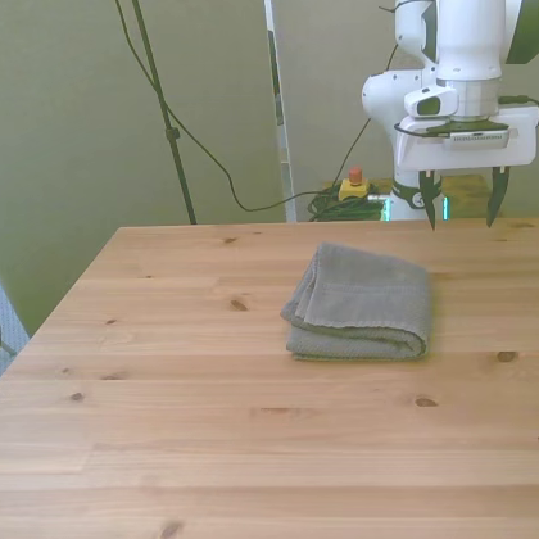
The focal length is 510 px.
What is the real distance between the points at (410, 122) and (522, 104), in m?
0.160
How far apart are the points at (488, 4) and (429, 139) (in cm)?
17.9
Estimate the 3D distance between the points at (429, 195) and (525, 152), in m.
0.146
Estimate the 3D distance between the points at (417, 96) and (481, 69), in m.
0.094
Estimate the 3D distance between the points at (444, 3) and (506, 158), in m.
0.223
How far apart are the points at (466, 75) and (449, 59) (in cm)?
3.0
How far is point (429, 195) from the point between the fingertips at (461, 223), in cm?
7.6
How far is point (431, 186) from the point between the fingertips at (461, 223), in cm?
8.4
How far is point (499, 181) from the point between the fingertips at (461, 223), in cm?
8.7
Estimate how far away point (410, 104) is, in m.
0.683
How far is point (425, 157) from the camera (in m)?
0.719
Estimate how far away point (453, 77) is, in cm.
65.5
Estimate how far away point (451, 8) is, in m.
0.623
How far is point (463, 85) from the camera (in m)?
0.652
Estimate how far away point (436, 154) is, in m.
0.718
